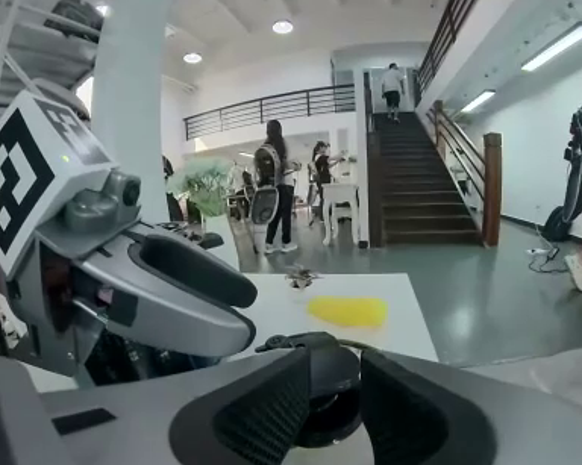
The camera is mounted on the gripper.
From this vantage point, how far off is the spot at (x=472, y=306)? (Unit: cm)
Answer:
112.8 cm.
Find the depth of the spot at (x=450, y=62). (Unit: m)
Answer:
2.408 m.
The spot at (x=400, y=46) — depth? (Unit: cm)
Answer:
496.5 cm.
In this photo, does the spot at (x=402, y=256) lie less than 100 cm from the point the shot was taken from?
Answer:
No.
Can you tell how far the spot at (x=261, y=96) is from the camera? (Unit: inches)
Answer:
247.9 in.
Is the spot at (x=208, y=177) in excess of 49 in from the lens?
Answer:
No.
